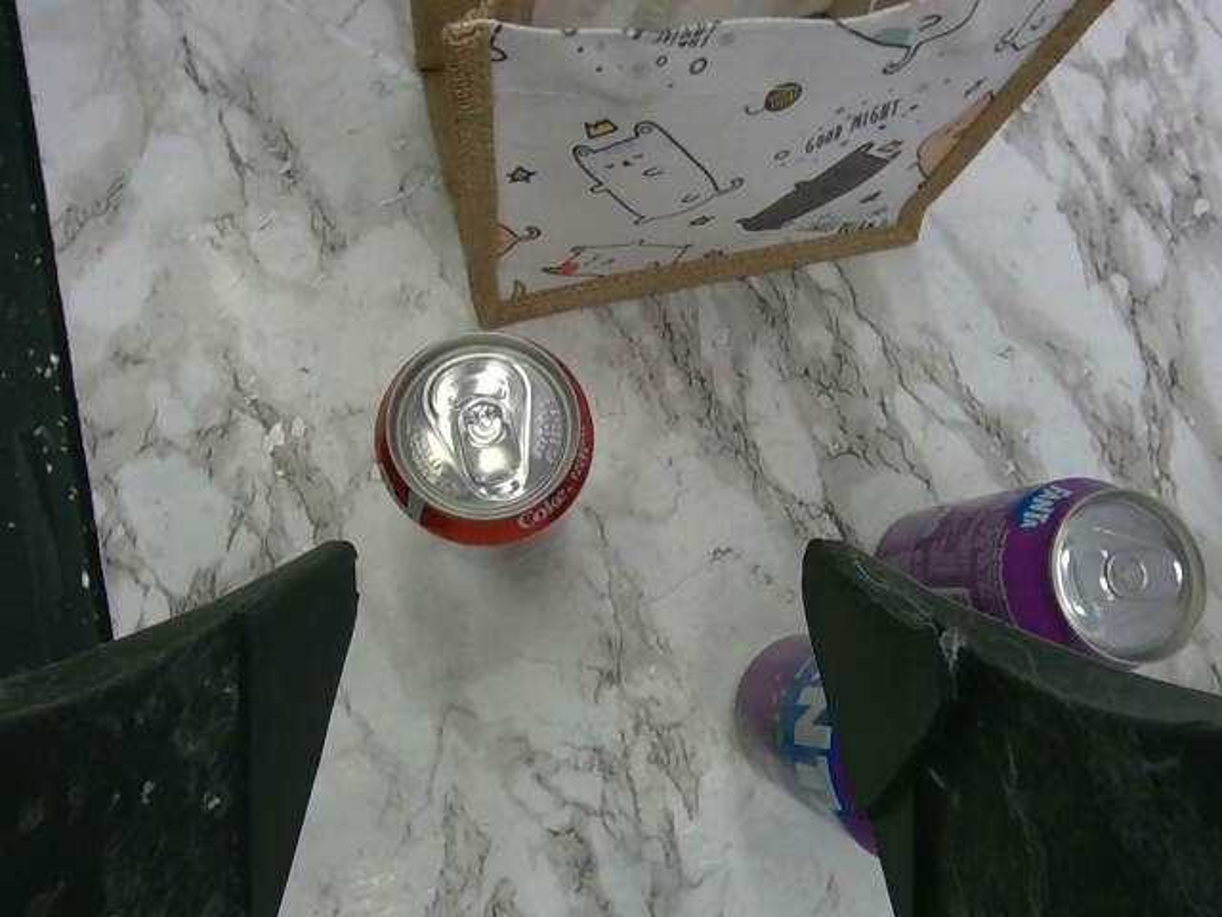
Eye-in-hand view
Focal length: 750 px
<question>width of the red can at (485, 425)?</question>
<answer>Approximately 6.0 cm.</answer>
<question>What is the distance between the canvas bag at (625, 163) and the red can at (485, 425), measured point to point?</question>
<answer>Approximately 10.1 cm.</answer>
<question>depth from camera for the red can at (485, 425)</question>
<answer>Approximately 21.0 cm.</answer>
